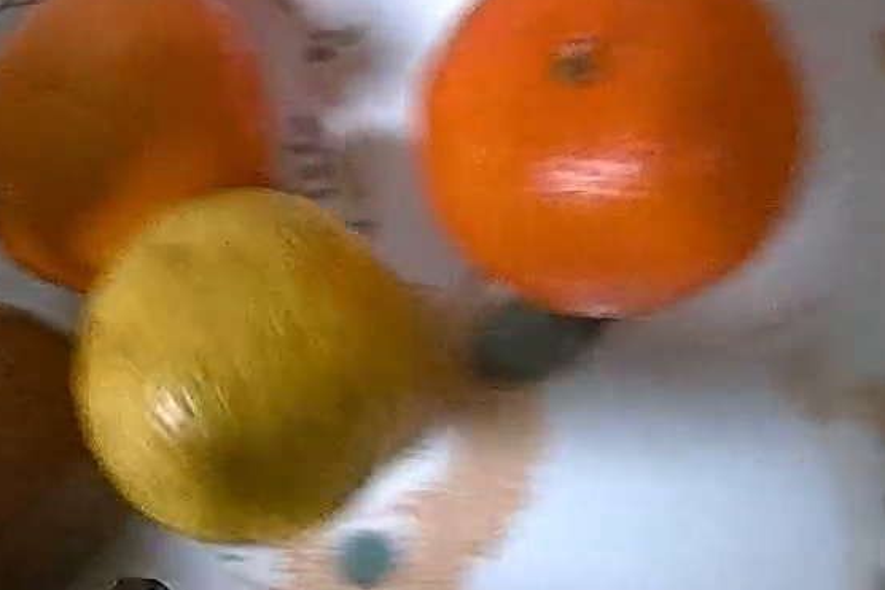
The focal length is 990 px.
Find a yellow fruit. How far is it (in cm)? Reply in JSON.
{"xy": [252, 364], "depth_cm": 13.1}
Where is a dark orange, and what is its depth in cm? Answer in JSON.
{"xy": [615, 105], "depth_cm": 13.4}
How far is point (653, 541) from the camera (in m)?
0.169
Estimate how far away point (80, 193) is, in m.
0.158
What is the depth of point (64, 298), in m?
0.207
